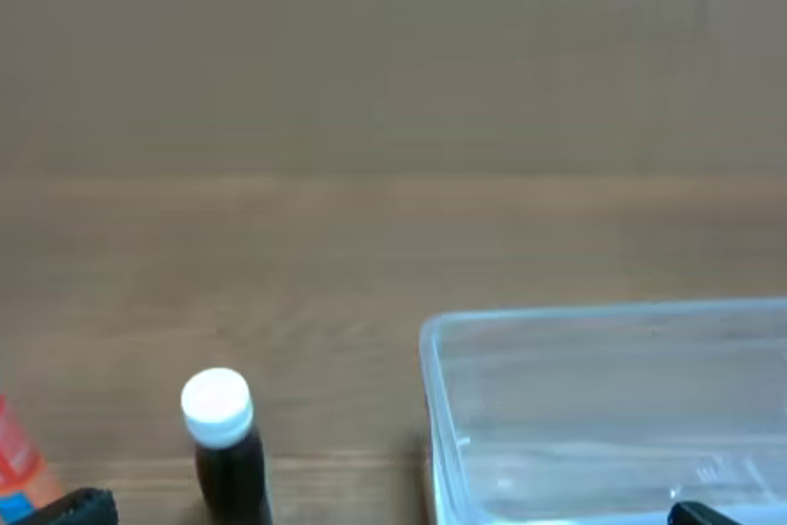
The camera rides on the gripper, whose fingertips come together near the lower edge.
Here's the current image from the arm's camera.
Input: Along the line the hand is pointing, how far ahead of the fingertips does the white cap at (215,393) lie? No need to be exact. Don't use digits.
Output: Six inches.
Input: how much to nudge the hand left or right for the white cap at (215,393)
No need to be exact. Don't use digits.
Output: Three inches to the left.
